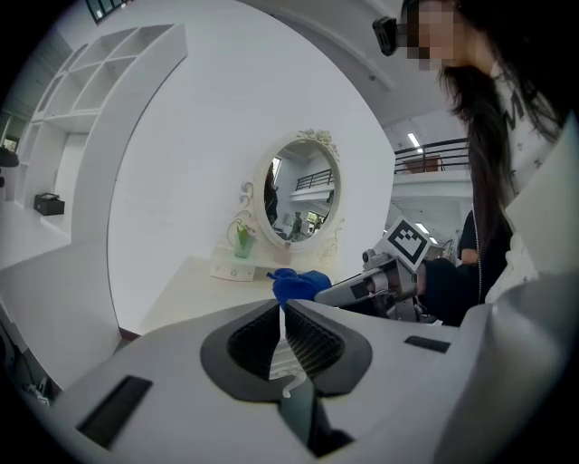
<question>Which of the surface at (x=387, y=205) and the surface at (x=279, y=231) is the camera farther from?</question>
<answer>the surface at (x=387, y=205)</answer>
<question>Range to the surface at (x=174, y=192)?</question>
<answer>51.4 centimetres</answer>
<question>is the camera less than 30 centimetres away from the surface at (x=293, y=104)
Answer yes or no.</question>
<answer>no</answer>
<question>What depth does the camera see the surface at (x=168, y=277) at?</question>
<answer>54.4 centimetres</answer>
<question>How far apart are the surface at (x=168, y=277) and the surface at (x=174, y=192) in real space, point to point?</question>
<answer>42.1 centimetres</answer>
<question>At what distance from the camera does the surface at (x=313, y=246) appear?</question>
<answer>76.9 centimetres</answer>
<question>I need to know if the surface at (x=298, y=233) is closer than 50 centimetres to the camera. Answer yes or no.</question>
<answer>no</answer>
